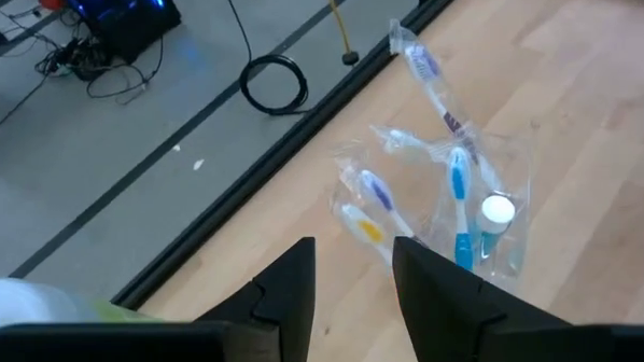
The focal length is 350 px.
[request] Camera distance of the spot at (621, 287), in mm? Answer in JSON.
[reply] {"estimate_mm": 290}
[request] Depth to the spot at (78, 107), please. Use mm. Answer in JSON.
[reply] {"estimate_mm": 1965}
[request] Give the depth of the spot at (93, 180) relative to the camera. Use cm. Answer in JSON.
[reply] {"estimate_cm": 165.0}
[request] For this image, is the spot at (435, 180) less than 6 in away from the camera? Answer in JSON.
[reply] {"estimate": false}
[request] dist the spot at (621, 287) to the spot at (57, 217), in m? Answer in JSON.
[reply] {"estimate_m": 1.949}
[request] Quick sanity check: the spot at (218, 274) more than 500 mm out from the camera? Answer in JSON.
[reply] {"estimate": false}
